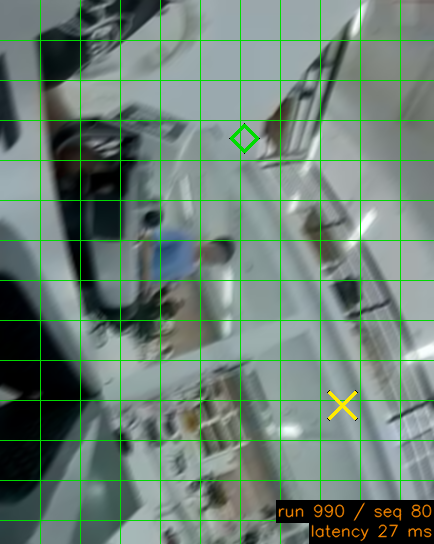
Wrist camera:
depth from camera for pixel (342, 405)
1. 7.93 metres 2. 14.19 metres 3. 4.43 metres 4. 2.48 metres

4

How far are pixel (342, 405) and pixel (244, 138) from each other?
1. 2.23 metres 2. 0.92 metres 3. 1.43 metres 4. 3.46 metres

4

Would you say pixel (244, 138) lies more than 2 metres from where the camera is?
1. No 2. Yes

2

